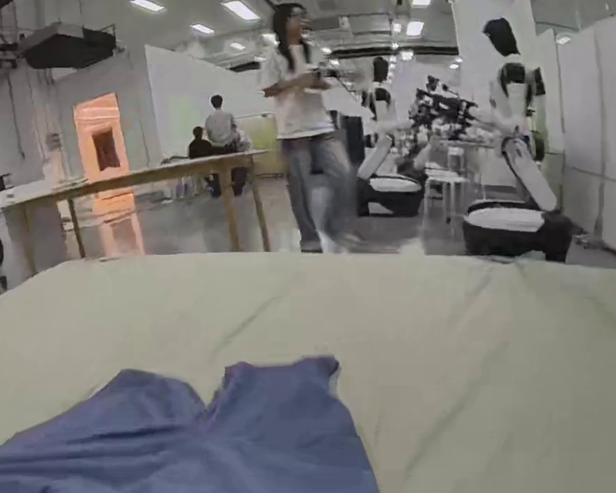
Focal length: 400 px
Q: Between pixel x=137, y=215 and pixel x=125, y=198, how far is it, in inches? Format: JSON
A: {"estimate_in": 45.6}
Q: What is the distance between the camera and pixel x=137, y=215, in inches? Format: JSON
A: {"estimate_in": 246.1}
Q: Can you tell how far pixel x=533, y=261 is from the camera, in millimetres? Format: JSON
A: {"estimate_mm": 997}
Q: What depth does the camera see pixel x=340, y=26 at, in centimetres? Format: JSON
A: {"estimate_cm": 811.5}
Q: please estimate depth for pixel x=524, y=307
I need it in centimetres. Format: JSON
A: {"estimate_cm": 70.8}
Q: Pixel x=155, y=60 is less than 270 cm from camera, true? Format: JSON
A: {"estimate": false}
